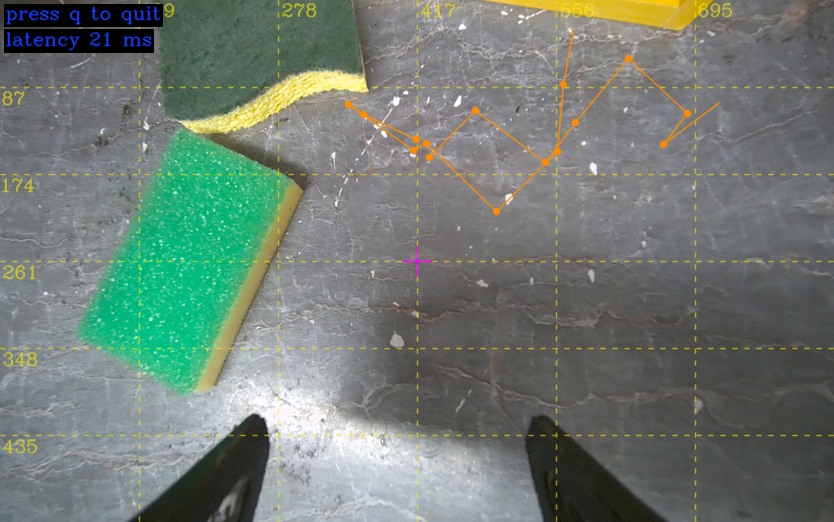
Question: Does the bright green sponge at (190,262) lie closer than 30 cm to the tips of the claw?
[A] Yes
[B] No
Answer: A

